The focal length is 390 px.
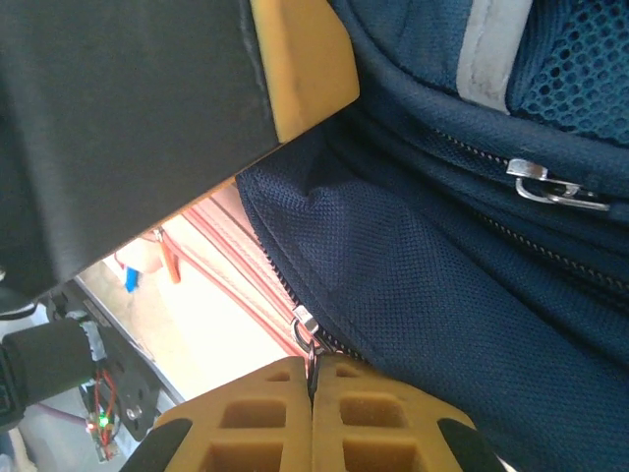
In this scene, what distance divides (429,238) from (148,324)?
0.279 m

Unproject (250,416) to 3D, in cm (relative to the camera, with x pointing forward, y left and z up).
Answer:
(7.3, 1.2, -3.4)

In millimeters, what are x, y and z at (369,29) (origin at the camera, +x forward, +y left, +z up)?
(88, -13, 46)

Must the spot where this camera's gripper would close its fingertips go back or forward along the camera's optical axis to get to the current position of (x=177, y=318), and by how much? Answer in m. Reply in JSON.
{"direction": "forward", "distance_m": 0.184}

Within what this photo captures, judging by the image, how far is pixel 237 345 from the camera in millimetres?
223

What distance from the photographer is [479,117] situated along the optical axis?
0.260 feet

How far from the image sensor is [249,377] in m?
0.079

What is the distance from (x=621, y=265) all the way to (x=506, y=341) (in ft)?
0.106

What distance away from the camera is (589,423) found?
6.9 centimetres

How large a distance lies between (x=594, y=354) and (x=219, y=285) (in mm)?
168

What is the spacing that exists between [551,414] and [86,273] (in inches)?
15.48

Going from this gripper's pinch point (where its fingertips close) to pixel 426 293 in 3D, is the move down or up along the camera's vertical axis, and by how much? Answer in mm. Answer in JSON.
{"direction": "up", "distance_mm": 22}

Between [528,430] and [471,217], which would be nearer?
[528,430]

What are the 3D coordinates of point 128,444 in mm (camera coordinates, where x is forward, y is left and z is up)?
(355, 170, -195)

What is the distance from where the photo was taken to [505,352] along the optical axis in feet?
0.239

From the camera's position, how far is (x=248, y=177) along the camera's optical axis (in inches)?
3.74

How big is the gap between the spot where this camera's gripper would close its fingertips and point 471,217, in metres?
0.054

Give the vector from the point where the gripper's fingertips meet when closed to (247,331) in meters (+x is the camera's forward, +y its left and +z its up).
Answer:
(0.116, 0.036, -0.019)

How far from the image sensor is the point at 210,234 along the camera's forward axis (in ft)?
0.660

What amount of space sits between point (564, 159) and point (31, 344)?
0.380 m

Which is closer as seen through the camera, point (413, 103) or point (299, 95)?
point (299, 95)

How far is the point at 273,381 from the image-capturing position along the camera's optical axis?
77 millimetres

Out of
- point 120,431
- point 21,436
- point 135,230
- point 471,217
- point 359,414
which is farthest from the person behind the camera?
point 21,436

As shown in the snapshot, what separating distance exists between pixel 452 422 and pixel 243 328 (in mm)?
162

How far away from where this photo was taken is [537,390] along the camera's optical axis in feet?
0.232

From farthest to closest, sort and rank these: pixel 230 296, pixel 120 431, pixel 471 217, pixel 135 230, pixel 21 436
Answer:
pixel 21 436 > pixel 120 431 > pixel 230 296 > pixel 471 217 > pixel 135 230

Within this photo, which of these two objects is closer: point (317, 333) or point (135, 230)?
point (135, 230)
